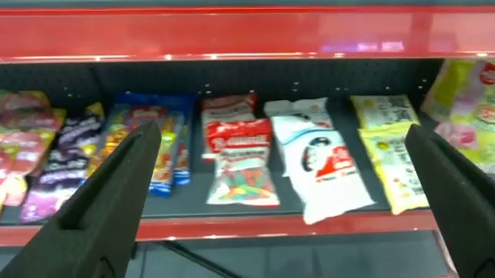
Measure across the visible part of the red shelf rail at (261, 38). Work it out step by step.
Actual size ≈ 3.8 cm
Opposite edges: (261, 7), (262, 57)
Size in pixels = √((262 - 261)² + (57 - 7)²) = 50 px
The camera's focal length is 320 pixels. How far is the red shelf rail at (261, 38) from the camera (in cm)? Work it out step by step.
Distance from the camera = focal length · actual size / size in pixels = 320 · 3.8 / 50 = 24.3 cm
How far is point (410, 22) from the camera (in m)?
0.248
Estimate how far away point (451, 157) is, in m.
0.106
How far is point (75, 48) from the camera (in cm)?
25.4
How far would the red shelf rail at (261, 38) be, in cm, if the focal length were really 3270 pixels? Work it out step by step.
Distance from the camera = focal length · actual size / size in pixels = 3270 · 3.8 / 50 = 248.5 cm
